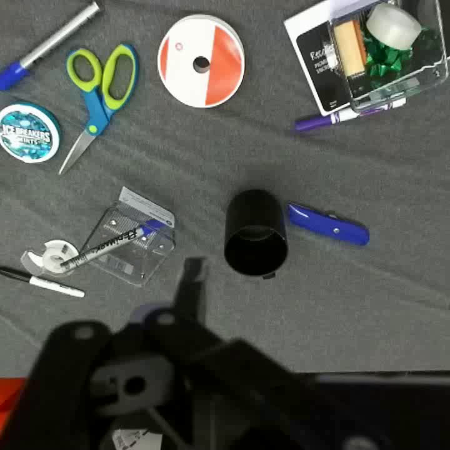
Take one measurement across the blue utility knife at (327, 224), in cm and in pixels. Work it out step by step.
Physical size: about 13.3 cm
Edges: (287, 212), (369, 238)
Size in pixels = sqrt((369 - 287)^2 + (238 - 212)^2) = 86 px
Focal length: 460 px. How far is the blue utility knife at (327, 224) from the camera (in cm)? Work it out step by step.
Depth = focal length * physical size / size in pixels = 460 * 13.3 / 86 = 71.1 cm
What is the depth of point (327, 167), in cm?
63.3
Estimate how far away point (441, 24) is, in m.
0.52
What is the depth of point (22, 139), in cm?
58.5
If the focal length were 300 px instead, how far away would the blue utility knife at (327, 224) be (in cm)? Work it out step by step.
Depth = focal length * physical size / size in pixels = 300 * 13.3 / 86 = 46.4 cm
